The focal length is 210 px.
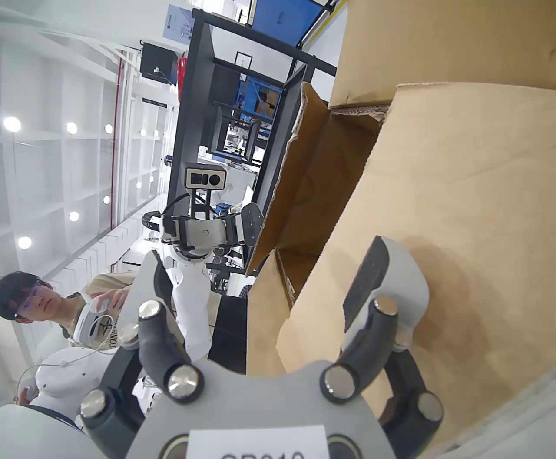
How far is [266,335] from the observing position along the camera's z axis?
0.281 metres

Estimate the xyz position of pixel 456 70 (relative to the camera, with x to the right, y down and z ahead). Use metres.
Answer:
(0.100, -0.087, 0.104)

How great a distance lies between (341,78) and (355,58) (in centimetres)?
2.8

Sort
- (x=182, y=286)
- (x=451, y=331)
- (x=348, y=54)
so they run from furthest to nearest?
1. (x=182, y=286)
2. (x=348, y=54)
3. (x=451, y=331)

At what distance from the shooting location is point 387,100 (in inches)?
6.27

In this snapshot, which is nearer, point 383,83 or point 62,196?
point 383,83

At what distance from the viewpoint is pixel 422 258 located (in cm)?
10.8

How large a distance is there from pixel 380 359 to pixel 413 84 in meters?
0.160

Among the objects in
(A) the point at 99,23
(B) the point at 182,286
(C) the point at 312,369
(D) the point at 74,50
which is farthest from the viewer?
(D) the point at 74,50

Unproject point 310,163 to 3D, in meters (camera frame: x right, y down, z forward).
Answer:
(0.051, -0.091, 0.296)

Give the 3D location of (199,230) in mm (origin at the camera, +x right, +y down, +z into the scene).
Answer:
(-104, 4, 295)

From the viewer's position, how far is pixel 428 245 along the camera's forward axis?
0.349ft

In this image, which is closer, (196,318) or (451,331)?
(451,331)

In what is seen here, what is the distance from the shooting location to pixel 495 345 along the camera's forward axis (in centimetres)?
7.5

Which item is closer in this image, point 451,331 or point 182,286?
point 451,331

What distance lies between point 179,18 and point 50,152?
9.724 feet

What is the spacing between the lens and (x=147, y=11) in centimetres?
224.5

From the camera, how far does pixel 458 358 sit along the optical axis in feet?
0.282

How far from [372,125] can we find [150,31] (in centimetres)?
345.3

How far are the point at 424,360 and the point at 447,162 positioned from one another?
9.9cm

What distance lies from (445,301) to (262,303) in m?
0.271

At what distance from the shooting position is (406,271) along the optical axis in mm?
79

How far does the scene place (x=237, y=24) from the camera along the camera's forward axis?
0.508m
